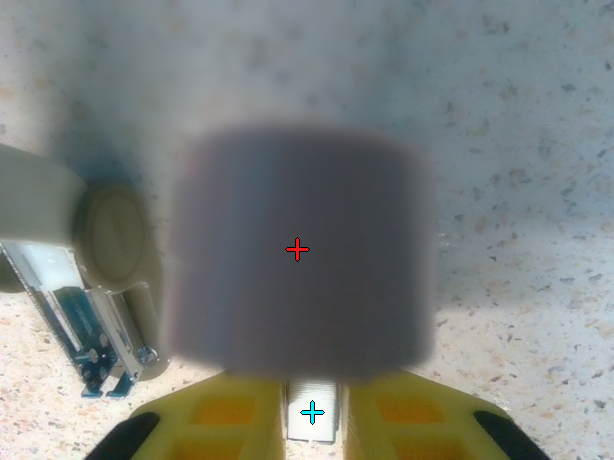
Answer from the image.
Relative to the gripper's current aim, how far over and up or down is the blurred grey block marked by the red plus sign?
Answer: Left by 0.3 cm, then up by 4.2 cm
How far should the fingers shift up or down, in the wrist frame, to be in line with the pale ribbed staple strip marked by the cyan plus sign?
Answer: Down by 0.8 cm
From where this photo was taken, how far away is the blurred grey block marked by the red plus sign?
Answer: 6.4 cm
